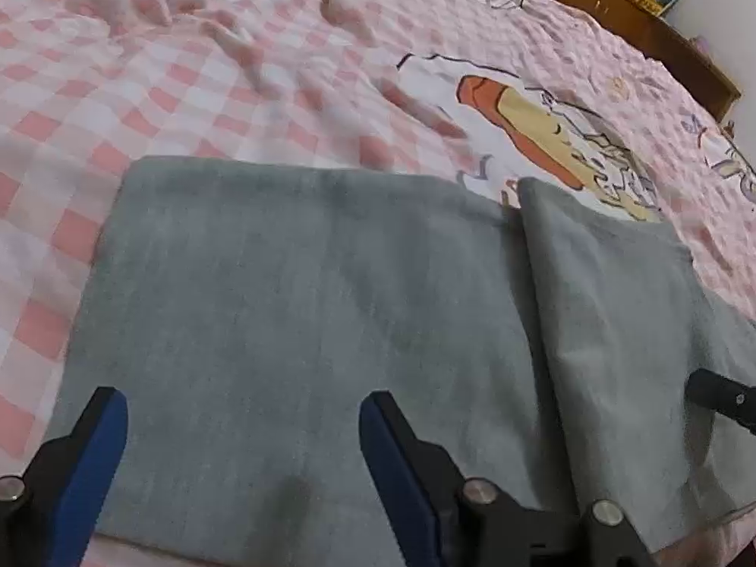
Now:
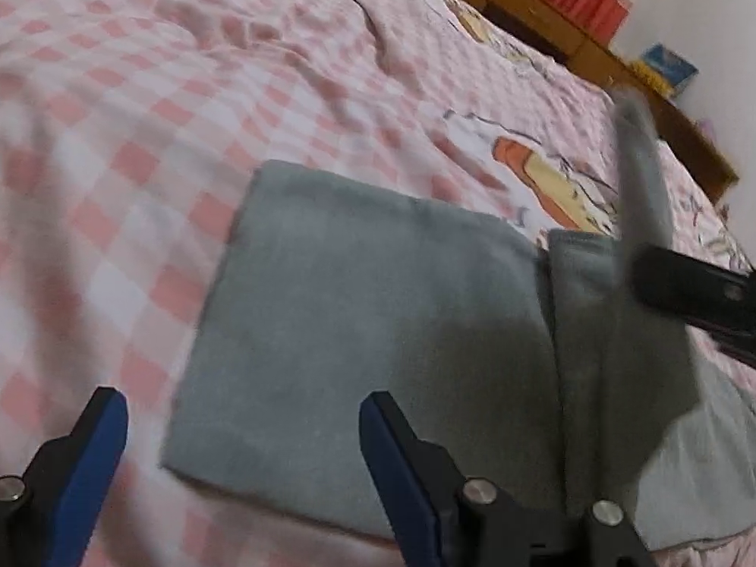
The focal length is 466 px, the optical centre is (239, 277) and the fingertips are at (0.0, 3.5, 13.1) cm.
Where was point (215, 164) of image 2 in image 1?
[79, 175]
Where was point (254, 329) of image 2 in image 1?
[125, 356]
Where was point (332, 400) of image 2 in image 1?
[224, 427]
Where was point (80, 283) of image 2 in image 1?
out of view
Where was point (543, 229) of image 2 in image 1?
[513, 178]
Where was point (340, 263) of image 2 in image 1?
[229, 265]
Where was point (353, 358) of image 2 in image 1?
[247, 376]
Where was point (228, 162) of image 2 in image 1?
[93, 169]
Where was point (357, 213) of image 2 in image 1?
[251, 201]
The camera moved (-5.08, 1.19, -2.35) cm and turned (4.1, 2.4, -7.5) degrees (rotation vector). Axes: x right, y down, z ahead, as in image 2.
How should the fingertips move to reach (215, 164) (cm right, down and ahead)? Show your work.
In image 1: (79, 175)
Lens distortion: small
With the camera's turn undone = (79, 175) rotated by (-4.1, -2.4, 7.5) degrees = (72, 187)
Shift in x = 72 − 215 = -143 px
Pixels from centre = 72 − 239 = -167 px
Depth = (focal length × move right − pixels from centre × move ahead) / shift = (466 × (-5.08) − (-167) × (-2.35)) / (-143) = (-2367.28 − 392.45) / (-143) = -2759.73 / (-143) = 19.3 cm
Right of the camera = (x − centre x) × depth / focal length = (215 − 239) × 19.3 / 466 = -1.0 cm
Down from the camera = (y − centre y) × depth / focal length = (164 − 277) × 19.3 / 466 = -4.7 cm
Offset = (right, down, depth) − fingertips = (-1.0, -4.7, 19.3) − (0.0, 3.5, 13.1) = (-1.0, -8.2, 6.2) cm
Would closing now pinch that exact spot? no
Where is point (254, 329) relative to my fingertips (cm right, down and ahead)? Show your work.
In image 1: (125, 356)
Lens distortion: small
With the camera's turn undone = (125, 356) rotated by (-4.1, -2.4, 7.5) degrees = (91, 374)
Shift in x = 91 − 254 = -163 px
Pixels from centre = 91 − 239 = -148 px
Depth = (focal length × move right − pixels from centre × move ahead) / shift = (466 × (-5.08) − (-148) × (-2.35)) / (-163) = (-2367.28 − 347.8) / (-163) = -2715.08 / (-163) = 16.7 cm
Right of the camera = (x − centre x) × depth / focal length = (254 − 239) × 16.7 / 466 = 0.5 cm
Down from the camera = (y − centre y) × depth / focal length = (329 − 277) × 16.7 / 466 = 1.9 cm
Offset = (right, down, depth) − fingertips = (0.5, 1.9, 16.7) − (0.0, 3.5, 13.1) = (0.5, -1.6, 3.6) cm
Would closing now pinch that exact spot? no
